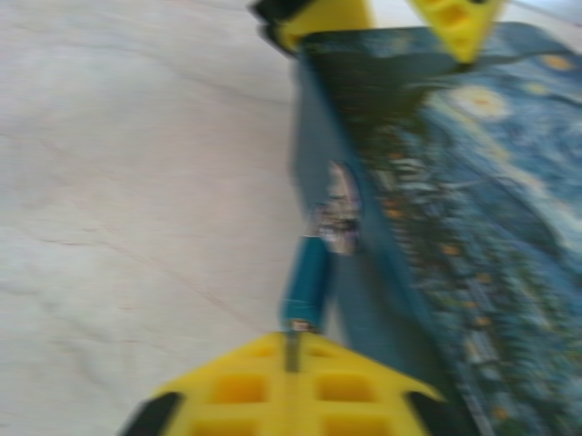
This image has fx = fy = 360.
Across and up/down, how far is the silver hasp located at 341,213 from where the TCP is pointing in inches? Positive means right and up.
(0.7, 0.7)
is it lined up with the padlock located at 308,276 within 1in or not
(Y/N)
Y.
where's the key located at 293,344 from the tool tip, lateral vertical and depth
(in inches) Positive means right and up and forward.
(0.0, 0.4, -0.3)
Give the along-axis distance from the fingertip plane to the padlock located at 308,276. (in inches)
0.6
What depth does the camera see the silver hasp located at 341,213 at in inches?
4.9
